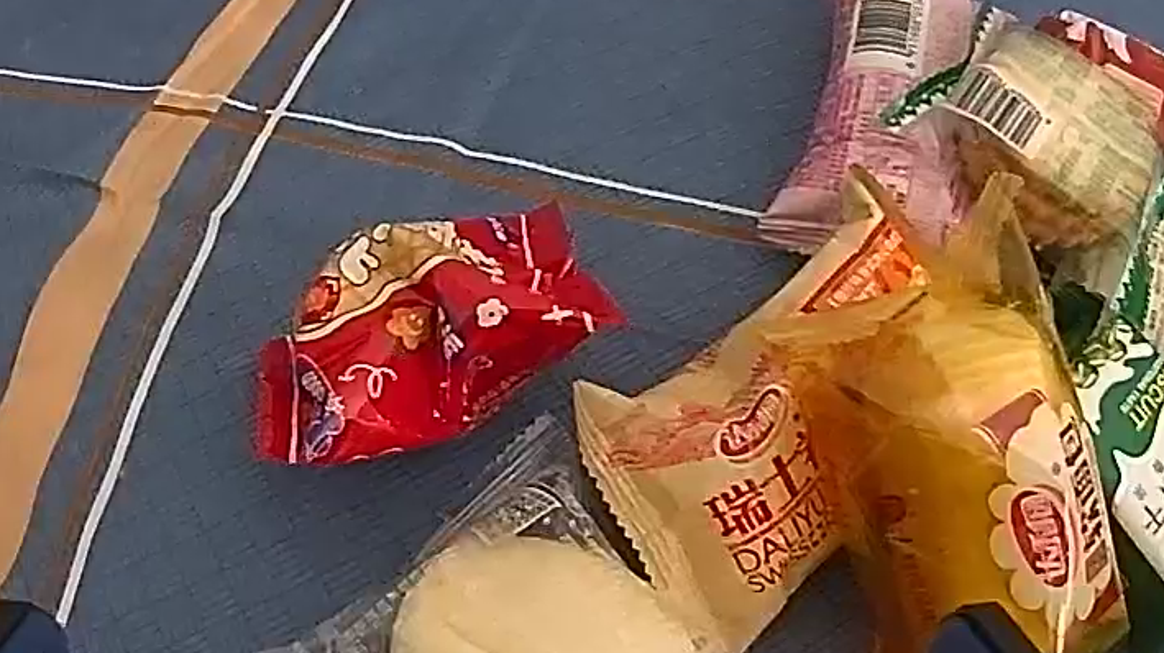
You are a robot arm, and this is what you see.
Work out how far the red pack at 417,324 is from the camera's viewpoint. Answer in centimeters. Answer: Relative to the camera, the red pack at 417,324 sits at a depth of 20.8 centimeters.
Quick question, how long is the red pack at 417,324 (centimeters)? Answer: The real-world length of the red pack at 417,324 comes to approximately 7.9 centimeters.
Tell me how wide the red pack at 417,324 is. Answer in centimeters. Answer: The red pack at 417,324 has a width of 4.8 centimeters.
